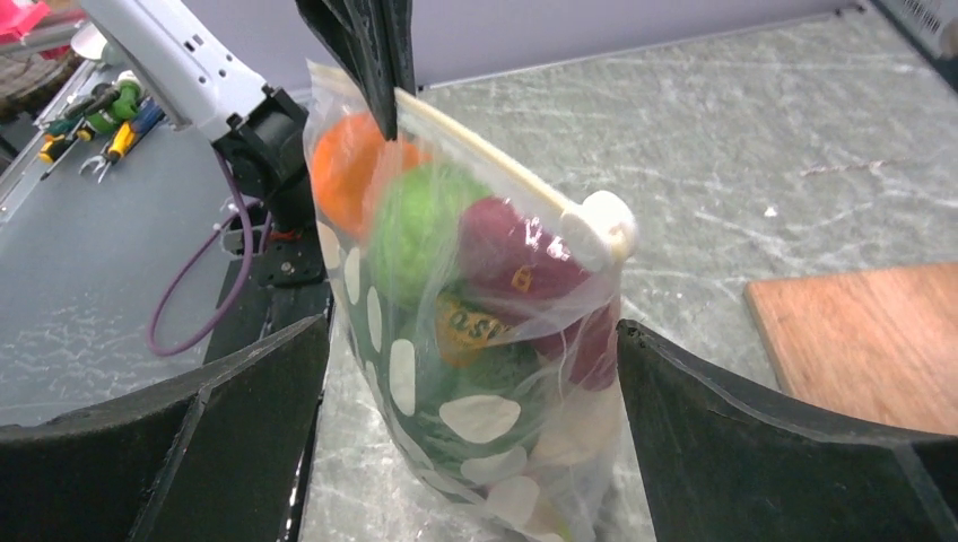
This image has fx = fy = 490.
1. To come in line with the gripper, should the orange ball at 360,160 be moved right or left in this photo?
right
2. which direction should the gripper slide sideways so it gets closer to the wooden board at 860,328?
right
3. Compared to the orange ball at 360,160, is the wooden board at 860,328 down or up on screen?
down
